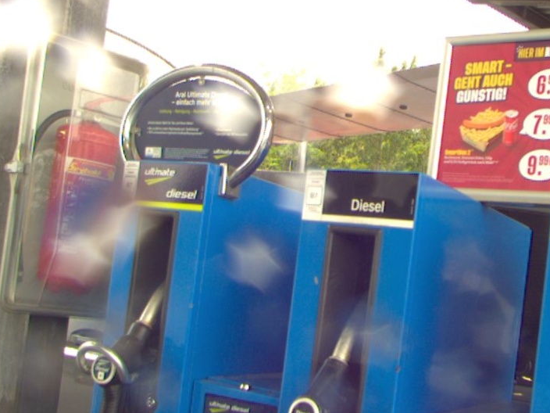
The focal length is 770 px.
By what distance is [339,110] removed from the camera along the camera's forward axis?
47.6 feet

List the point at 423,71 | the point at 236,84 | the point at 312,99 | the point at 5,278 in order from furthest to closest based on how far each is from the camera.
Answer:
the point at 312,99 → the point at 5,278 → the point at 236,84 → the point at 423,71

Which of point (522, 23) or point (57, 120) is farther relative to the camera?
point (57, 120)

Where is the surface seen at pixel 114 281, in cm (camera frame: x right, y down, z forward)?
(-40, 18, 192)

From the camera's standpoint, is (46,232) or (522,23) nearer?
(522,23)

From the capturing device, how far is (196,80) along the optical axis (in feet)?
4.51

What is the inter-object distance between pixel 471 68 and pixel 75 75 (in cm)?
109

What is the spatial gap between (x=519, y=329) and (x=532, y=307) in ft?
0.18

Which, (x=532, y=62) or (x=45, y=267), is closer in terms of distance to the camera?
(x=532, y=62)

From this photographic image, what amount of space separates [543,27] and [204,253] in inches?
27.6

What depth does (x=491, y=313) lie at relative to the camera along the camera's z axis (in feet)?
4.77

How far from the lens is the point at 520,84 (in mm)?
1454

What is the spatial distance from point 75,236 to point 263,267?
0.51m

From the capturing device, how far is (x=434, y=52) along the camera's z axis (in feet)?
4.33

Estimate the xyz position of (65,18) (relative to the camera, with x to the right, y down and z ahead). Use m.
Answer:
(-0.53, -0.46, 2.04)

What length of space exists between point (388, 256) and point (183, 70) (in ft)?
1.77

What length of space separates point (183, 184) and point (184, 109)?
13 centimetres

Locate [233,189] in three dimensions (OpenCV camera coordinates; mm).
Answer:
(-74, -28, 1407)

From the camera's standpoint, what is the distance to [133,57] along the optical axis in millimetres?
1958

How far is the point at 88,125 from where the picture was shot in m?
1.86

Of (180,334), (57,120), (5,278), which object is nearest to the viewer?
(57,120)

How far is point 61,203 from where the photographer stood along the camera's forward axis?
1.87 meters

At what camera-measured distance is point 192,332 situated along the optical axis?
291cm
